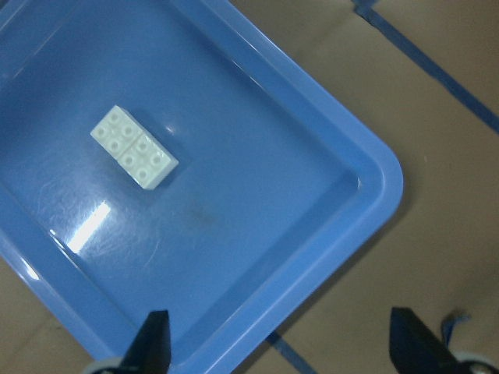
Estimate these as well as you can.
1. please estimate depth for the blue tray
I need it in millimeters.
287 mm
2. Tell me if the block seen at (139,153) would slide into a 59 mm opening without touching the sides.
yes
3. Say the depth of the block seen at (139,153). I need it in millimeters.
280 mm
